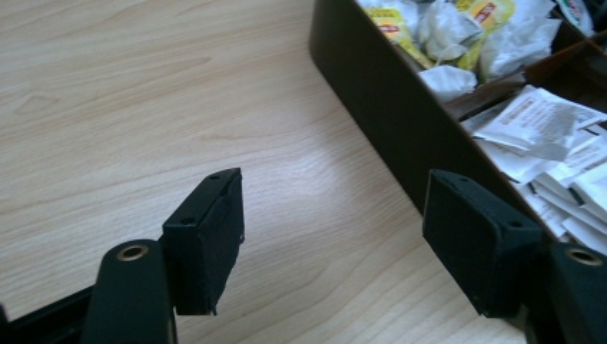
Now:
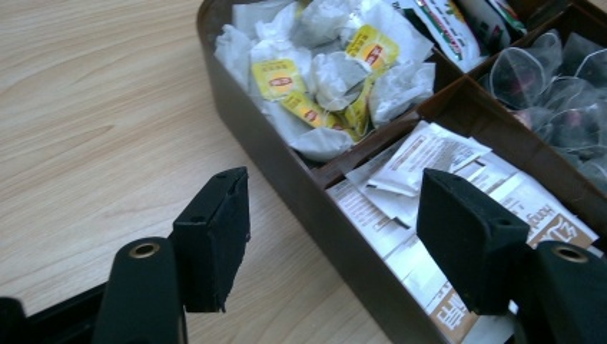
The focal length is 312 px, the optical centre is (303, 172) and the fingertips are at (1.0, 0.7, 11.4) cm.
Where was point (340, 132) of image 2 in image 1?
[464, 72]
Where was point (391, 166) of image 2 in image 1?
[502, 121]
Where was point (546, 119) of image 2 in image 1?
out of view
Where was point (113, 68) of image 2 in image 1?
[214, 6]
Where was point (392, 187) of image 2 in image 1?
[502, 140]
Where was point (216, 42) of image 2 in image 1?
out of view
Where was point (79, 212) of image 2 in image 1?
[178, 132]
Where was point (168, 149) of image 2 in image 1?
[263, 86]
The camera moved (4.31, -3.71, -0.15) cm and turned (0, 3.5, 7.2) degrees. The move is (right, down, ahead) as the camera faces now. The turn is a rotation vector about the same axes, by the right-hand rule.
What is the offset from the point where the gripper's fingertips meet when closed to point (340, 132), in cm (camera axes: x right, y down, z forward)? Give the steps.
Same point in image 1: (464, 72)
Lens distortion: small
Corrected for the turn = (464, 72) rotated by (0, -3.5, -7.2) degrees = (427, 57)
Disparity in x = 427 − 340 = 87 px
Pixels from centre = 427 − 303 = 124 px
Depth = (focal length × move right − pixels from centre × move ahead) / disparity = (312 × 4.31 − 124 × (-0.15)) / 87 = (1344.72 − (-18.6)) / 87 = 1363.32 / 87 = 15.7 cm
Right of the camera = (x − centre x) × depth / focal length = (340 − 303) × 15.7 / 312 = 1.9 cm
Down from the camera = (y − centre y) × depth / focal length = (132 − 172) × 15.7 / 312 = -2.0 cm
From the fingertips = (right, down, depth) − fingertips = (1.9, -2.0, 15.7) − (1.0, 0.7, 11.4) = (0.9, -2.7, 4.3) cm
Between the fingers? no
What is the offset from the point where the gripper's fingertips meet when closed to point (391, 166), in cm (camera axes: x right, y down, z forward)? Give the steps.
Same point in image 1: (502, 121)
Lens distortion: small
Corrected for the turn = (502, 121) rotated by (0, -3.5, -7.2) degrees = (469, 100)
Disparity in x = 469 − 391 = 78 px
Pixels from centre = 469 − 303 = 166 px
Depth = (focal length × move right − pixels from centre × move ahead) / disparity = (312 × 4.31 − 166 × (-0.15)) / 78 = (1344.72 − (-24.9)) / 78 = 1369.62 / 78 = 17.6 cm
Right of the camera = (x − centre x) × depth / focal length = (391 − 303) × 17.6 / 312 = 5.0 cm
Down from the camera = (y − centre y) × depth / focal length = (166 − 172) × 17.6 / 312 = -0.3 cm
From the fingertips = (right, down, depth) − fingertips = (5.0, -0.3, 17.6) − (1.0, 0.7, 11.4) = (4.0, -1.0, 6.2) cm
Between the fingers? no
